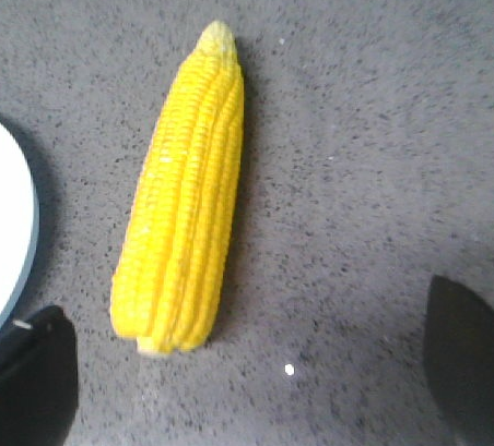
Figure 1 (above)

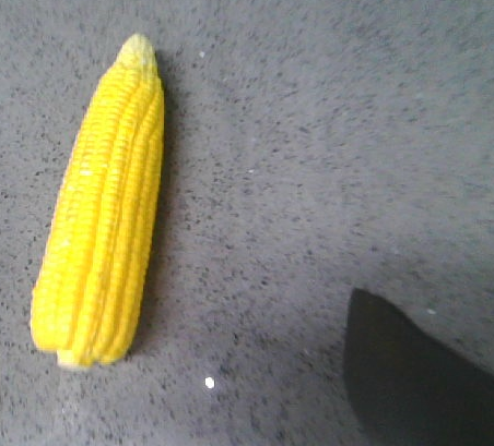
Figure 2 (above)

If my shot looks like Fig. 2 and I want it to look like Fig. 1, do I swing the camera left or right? left
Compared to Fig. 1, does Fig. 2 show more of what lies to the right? yes
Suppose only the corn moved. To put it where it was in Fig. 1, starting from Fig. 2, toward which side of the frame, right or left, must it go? right
